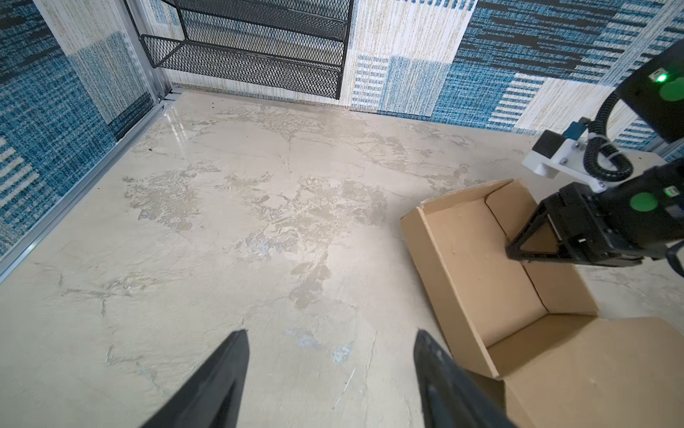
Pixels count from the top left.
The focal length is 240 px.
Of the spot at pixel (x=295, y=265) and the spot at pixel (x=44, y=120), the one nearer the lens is the spot at pixel (x=295, y=265).
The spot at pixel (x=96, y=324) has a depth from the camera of 9.3 inches.
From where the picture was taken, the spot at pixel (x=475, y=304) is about 11.1 inches away.
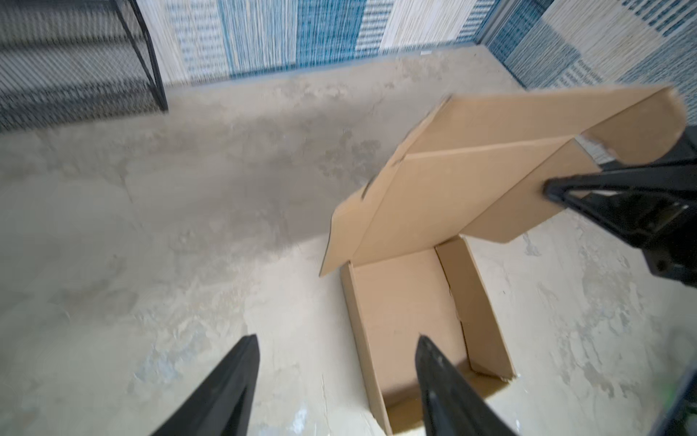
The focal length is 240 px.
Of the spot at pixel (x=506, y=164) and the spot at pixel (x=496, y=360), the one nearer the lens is the spot at pixel (x=506, y=164).
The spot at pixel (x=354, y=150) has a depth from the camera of 16.5 inches.
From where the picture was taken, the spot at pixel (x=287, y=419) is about 10.0 inches away.
